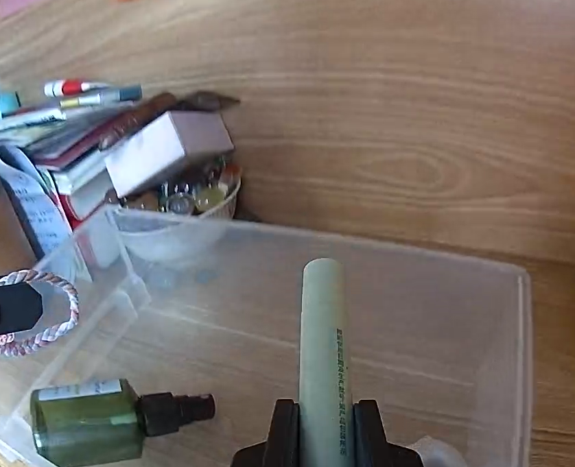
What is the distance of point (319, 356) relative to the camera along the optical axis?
0.12 meters

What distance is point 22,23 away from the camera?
0.35m

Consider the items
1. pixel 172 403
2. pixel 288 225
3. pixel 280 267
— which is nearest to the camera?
pixel 172 403

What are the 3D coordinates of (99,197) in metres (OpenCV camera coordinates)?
(-0.153, -0.034, 0.323)

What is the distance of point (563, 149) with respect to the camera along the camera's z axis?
0.25m

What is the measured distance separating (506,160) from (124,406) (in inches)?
11.19

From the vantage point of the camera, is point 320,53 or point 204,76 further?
point 204,76

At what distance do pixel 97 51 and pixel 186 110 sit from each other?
0.461ft

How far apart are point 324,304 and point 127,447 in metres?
0.13

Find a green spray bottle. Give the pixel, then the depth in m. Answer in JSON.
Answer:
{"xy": [102, 418], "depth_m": 0.171}

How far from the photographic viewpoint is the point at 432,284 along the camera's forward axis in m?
0.20

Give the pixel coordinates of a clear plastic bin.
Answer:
(521, 350)

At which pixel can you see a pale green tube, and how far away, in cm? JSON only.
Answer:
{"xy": [322, 377], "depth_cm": 11.3}

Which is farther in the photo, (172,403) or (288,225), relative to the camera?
(288,225)

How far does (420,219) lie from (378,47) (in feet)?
0.44

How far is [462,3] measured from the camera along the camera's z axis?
0.748 ft

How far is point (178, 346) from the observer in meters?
0.26

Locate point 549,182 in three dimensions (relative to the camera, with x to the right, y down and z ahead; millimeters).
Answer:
(186, -45, 263)

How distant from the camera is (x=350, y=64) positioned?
280mm

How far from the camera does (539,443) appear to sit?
0.17 m
